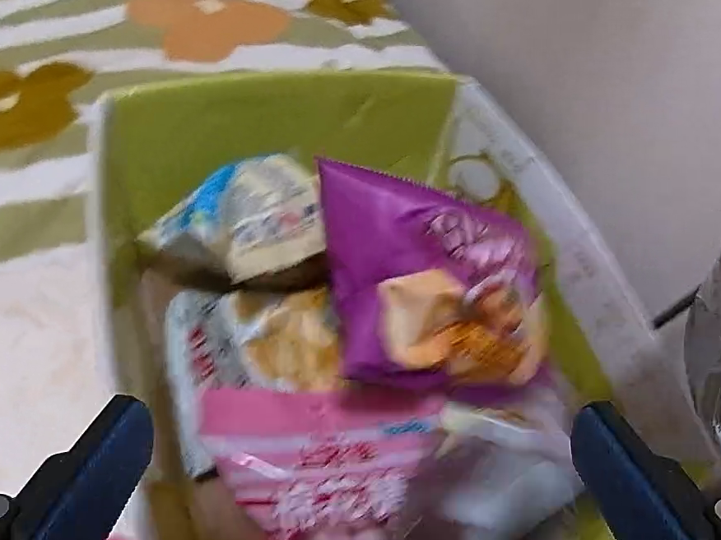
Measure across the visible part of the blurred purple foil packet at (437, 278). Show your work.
Real size ≈ 9.5 cm
Endpoints: (331, 290), (537, 267)
Size in pixels = √((537 − 331)² + (290 − 267)²) = 207 px
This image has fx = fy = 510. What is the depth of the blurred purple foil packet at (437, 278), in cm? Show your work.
Depth = focal length × real size / size in pixels = 510 × 9.5 / 207 = 23.4 cm
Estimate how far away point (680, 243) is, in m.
0.722
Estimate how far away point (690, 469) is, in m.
0.205
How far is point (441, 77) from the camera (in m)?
0.340
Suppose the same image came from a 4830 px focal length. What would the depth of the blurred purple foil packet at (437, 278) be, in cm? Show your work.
Depth = focal length × real size / size in pixels = 4830 × 9.5 / 207 = 221.7 cm
